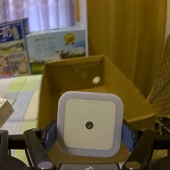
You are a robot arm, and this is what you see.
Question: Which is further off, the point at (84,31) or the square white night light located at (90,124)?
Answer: the point at (84,31)

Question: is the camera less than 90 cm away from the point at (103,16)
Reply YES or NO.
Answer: YES

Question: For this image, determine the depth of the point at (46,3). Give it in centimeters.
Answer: about 136.0 cm

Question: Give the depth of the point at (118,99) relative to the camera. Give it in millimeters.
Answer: about 129 mm

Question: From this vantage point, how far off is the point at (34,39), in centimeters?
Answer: about 62.7 cm

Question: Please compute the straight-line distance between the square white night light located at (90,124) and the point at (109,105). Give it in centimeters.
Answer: about 2.3 cm

